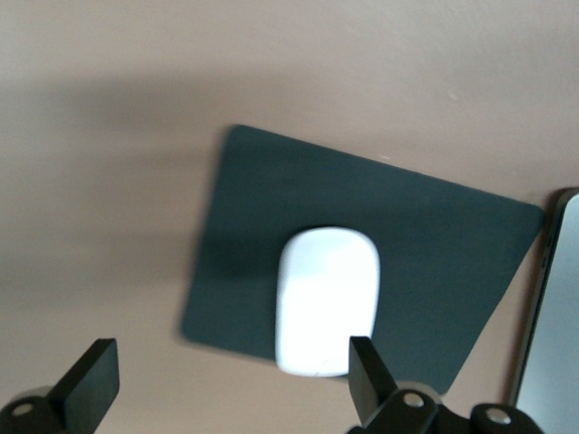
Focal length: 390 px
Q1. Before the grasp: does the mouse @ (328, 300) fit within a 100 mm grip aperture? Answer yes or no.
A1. Yes.

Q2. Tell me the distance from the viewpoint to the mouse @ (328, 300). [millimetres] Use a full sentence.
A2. The z-distance from the camera to the mouse @ (328, 300) is 238 mm.

